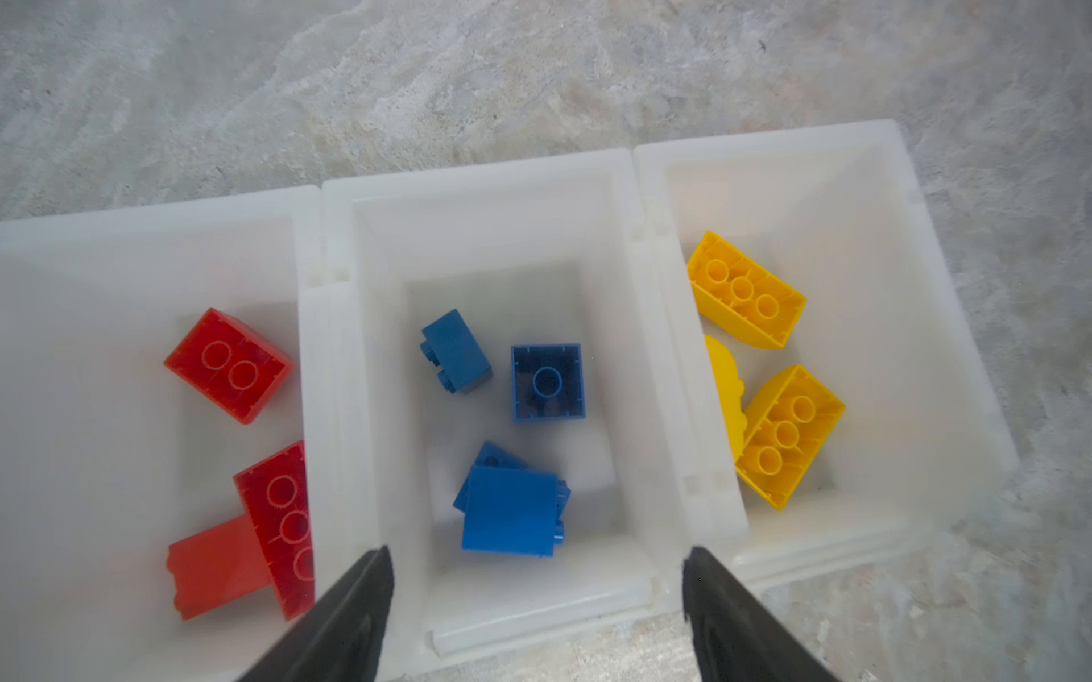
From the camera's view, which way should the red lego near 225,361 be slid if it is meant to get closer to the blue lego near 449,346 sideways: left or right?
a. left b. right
b
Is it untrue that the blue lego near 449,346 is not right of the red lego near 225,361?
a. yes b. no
a
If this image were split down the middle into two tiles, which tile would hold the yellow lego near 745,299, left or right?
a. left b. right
b
